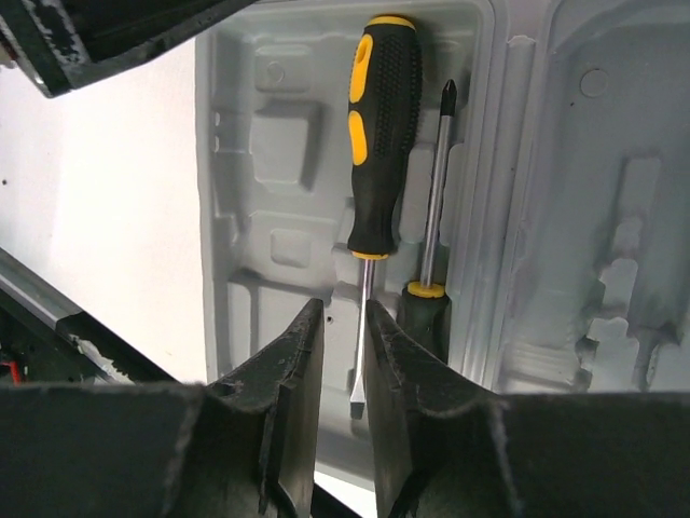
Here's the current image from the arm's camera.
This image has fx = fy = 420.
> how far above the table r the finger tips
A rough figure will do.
4 centimetres.
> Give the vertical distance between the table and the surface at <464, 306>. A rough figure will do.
2 centimetres.
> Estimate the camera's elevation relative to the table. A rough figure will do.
17 centimetres.
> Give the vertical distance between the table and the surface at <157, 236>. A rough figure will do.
0 centimetres.
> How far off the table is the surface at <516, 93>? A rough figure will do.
2 centimetres.
